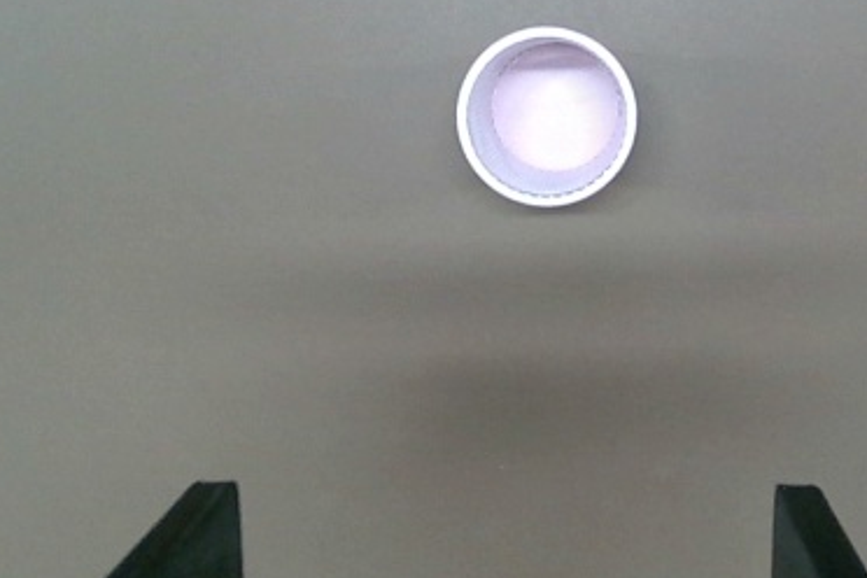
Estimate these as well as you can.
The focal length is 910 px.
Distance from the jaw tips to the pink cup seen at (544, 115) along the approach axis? 35.6 centimetres.
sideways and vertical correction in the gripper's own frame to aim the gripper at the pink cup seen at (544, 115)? 0.3 centimetres to the left / 5.9 centimetres up.
